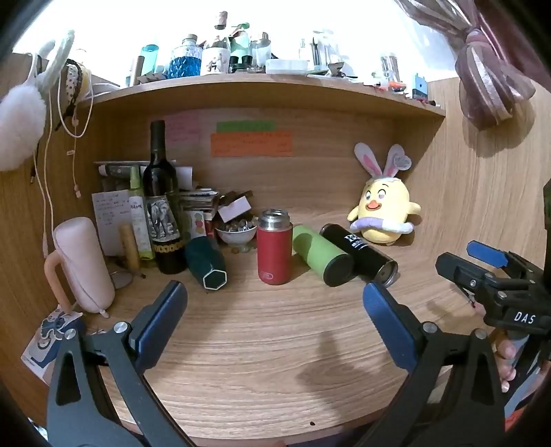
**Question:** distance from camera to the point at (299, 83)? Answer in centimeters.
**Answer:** 28 cm from the camera.

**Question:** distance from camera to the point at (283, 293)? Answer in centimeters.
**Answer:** 35 cm from the camera.

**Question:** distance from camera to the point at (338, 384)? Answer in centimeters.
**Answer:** 18 cm from the camera.

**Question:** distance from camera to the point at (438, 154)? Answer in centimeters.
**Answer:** 38 cm from the camera.

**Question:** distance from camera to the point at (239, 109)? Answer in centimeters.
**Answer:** 47 cm from the camera.

